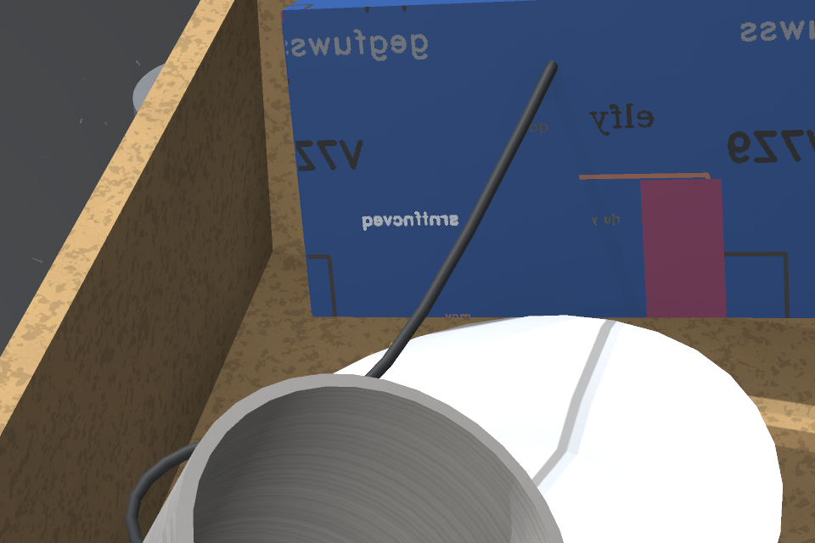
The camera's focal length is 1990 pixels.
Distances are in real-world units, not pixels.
### What's the straight distance from the point at column 576, row 60 over to the point at column 272, row 153?
16.6 centimetres

### What's the depth of the point at column 272, row 153 in this frame?
66.6 centimetres

### Would you say the point at column 748, row 468 or the point at column 194, row 170 is farther from the camera?
the point at column 194, row 170

